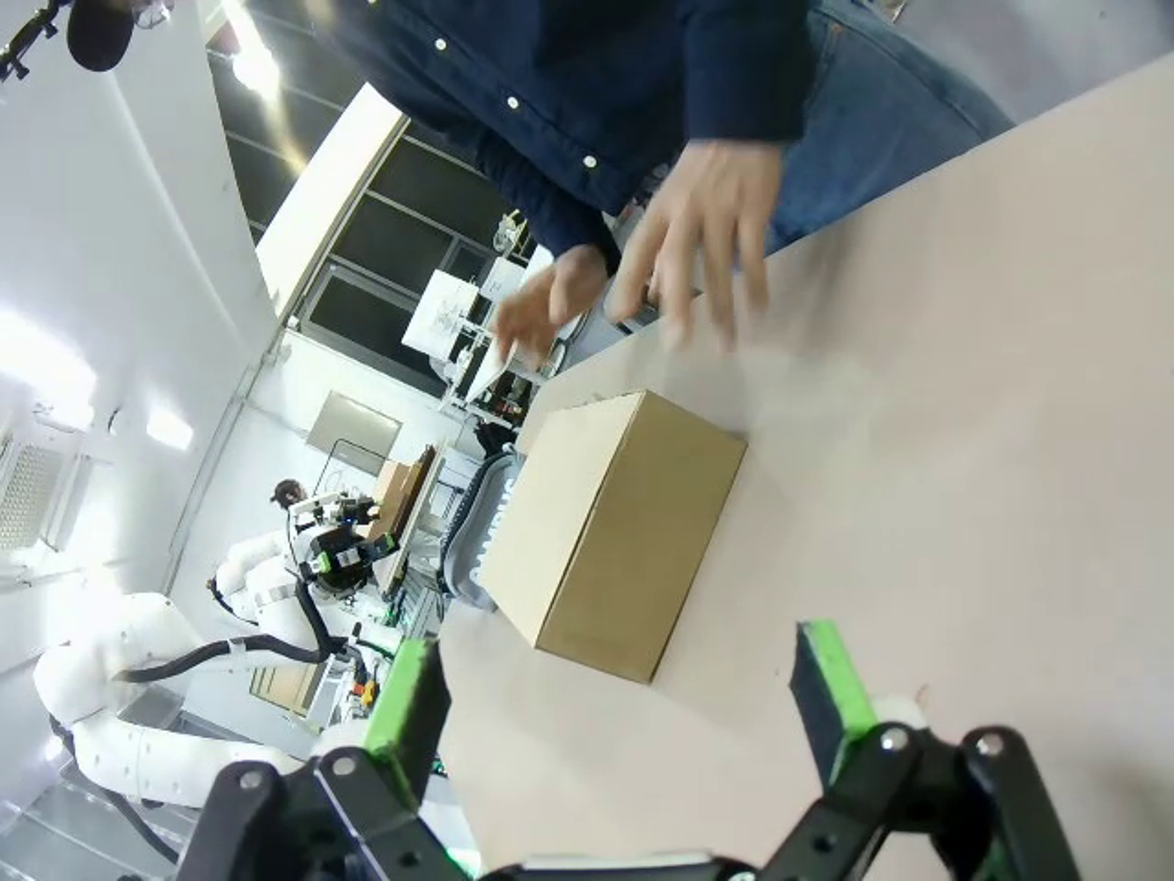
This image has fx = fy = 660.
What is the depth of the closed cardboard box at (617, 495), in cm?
44.2
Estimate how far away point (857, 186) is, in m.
0.57
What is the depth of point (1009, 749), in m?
0.09
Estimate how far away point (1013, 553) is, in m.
0.22
